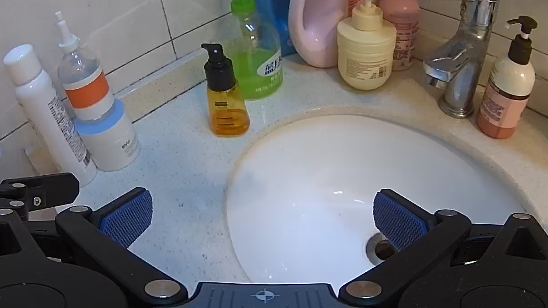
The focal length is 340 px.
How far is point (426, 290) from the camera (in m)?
0.06
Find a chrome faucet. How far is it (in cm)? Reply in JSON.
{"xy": [453, 67], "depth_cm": 28.5}
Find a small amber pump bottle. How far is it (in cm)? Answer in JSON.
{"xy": [227, 112], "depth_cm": 38.5}
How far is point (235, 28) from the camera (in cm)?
42.0
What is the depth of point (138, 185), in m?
0.36
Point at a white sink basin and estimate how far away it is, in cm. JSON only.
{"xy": [301, 192], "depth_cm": 46.5}
